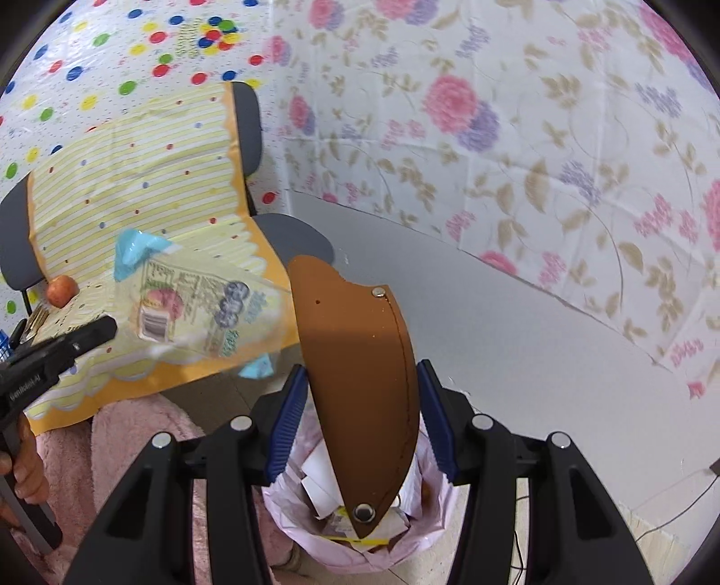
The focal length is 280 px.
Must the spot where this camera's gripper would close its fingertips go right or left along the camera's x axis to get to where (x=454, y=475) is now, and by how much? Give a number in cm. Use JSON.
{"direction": "right", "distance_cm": 2.6}

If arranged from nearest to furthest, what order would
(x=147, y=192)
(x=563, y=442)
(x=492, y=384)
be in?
(x=563, y=442) < (x=147, y=192) < (x=492, y=384)

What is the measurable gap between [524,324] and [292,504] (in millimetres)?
497

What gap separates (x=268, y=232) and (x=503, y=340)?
0.49 metres

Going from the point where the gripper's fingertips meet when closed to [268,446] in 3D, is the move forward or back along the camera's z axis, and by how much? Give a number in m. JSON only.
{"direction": "back", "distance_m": 0.056}

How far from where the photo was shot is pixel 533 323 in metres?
0.44

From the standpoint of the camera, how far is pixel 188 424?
259 millimetres

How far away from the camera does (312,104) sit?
60.4 centimetres

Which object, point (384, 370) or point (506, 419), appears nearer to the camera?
point (384, 370)

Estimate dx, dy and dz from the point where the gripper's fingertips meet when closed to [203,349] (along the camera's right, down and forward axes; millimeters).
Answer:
(-179, 16, 150)

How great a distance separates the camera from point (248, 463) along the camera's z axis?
0.07 m

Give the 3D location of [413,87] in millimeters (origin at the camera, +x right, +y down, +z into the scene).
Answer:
(101, -399, 392)

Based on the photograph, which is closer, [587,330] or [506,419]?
[587,330]

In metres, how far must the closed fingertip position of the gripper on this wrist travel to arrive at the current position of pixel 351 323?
0.03

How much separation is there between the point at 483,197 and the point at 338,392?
1.417 feet

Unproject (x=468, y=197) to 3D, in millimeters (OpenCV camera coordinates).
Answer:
(192, -187, 437)

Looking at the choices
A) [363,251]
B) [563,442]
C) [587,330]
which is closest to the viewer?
[563,442]

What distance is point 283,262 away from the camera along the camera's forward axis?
0.36 m

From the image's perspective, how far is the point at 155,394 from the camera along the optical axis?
25.4 cm

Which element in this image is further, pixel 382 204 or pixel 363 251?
pixel 363 251

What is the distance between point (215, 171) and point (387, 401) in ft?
1.99

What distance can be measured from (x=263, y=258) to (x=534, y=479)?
1.251 feet

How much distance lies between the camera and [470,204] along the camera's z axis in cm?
44.1

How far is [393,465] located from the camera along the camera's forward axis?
3.79 inches

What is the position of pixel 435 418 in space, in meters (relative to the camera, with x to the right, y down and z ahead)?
(0.026, 0.040, 0.088)

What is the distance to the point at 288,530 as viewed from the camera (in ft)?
0.82

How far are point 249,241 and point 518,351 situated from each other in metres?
0.55
